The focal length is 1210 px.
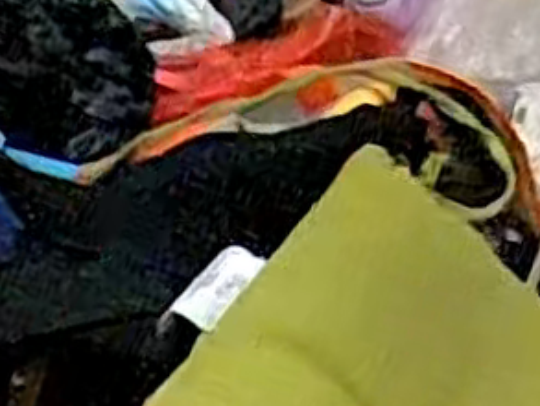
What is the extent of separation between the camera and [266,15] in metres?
1.02

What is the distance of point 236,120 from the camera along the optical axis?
74.0 cm

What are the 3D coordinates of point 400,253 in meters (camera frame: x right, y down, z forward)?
(0.056, 0.022, 0.517)

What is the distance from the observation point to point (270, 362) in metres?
0.47

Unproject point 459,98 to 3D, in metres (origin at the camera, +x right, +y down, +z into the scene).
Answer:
(0.112, -0.062, 0.712)

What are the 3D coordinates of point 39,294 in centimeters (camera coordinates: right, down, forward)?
(-12.4, 4.9, 69.7)

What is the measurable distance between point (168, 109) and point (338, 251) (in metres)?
0.45

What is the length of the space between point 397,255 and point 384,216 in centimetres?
1.7

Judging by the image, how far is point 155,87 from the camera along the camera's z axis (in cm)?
93.2

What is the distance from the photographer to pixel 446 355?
50.9cm

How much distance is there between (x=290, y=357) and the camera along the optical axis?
18.85 inches

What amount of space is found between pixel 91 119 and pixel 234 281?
1.363 ft

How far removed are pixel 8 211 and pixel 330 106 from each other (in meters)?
0.19

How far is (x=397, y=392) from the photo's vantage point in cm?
49.3

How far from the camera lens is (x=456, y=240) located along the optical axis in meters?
0.53

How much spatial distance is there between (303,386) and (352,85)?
0.952 ft

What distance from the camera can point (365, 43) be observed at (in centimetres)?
91.6
